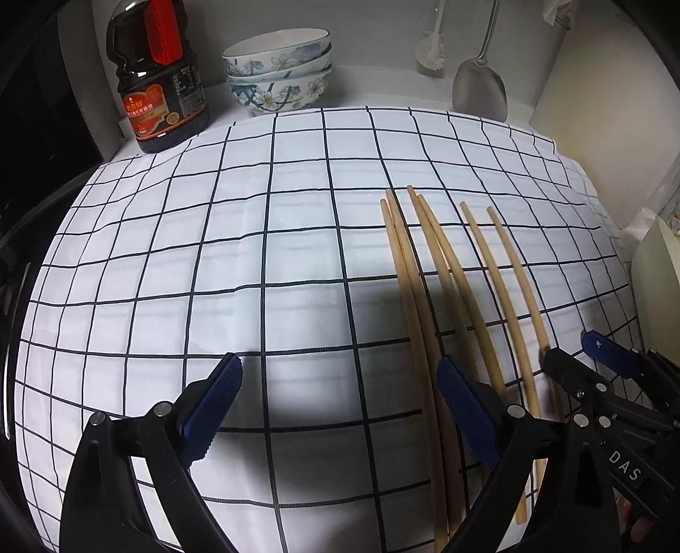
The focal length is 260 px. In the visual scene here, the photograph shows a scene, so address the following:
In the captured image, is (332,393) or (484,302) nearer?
(332,393)

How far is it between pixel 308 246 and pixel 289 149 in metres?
0.11

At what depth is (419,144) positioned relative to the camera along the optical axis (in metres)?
0.22

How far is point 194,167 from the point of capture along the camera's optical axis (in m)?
0.19

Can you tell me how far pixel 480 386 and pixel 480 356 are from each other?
0.180 feet

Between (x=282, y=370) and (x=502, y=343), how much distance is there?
12.7 centimetres

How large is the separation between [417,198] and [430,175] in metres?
0.04

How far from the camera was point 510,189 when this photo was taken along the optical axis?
20.5 centimetres

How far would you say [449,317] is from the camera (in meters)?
0.14

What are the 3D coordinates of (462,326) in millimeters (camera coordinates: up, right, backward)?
(-24, 71, -137)

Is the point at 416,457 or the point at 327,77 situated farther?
the point at 327,77

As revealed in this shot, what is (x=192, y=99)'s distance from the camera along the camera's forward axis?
0.20 m

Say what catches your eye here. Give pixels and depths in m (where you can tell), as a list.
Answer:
- dark grid (297,238): 0.162 m
- dark sauce bottle (159,81)
- brush (432,51)
- metal spatula (480,85): 0.220 m

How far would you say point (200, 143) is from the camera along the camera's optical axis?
0.669 ft

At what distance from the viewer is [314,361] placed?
0.12 metres

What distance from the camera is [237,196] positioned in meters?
0.18

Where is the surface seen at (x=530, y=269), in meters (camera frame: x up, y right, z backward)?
(0.011, 0.145, -0.160)

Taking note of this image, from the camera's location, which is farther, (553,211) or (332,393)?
(553,211)
